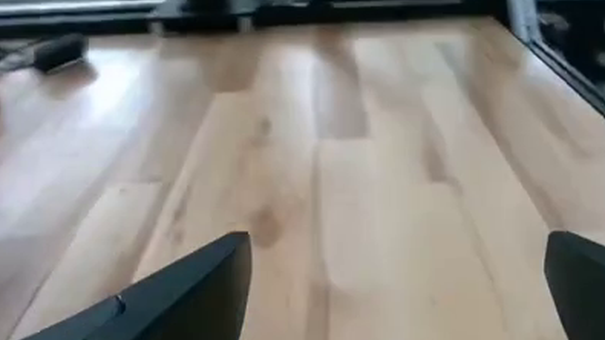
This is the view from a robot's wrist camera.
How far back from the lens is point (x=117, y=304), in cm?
It's 7.4 cm away.
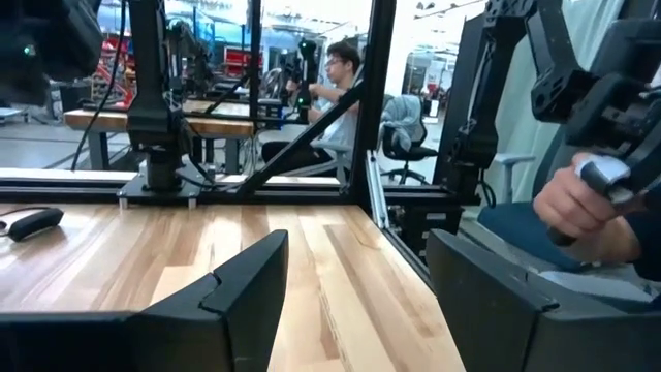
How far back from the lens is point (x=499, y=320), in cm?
It's 7.0 cm away.
